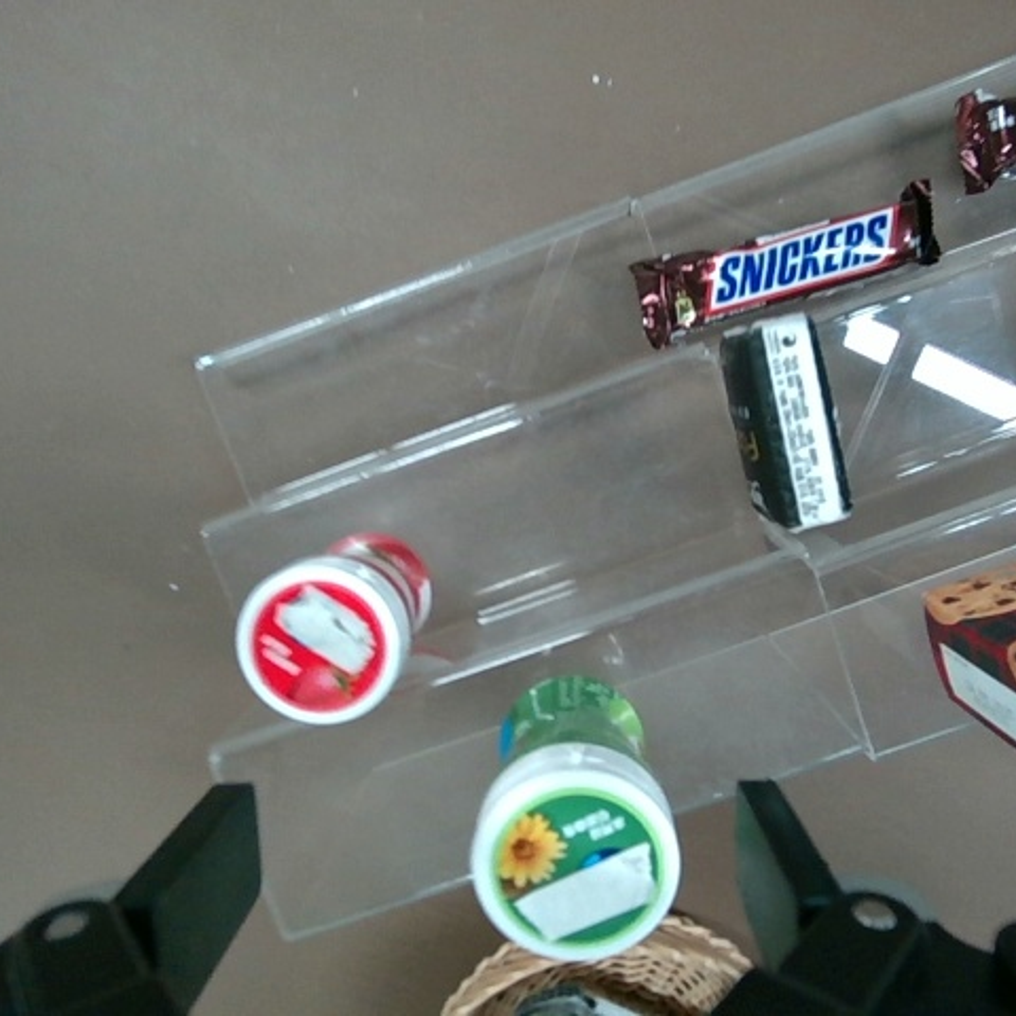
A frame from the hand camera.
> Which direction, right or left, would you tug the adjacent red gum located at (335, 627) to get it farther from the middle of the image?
left
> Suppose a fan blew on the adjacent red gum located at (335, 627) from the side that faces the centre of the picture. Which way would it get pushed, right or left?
left
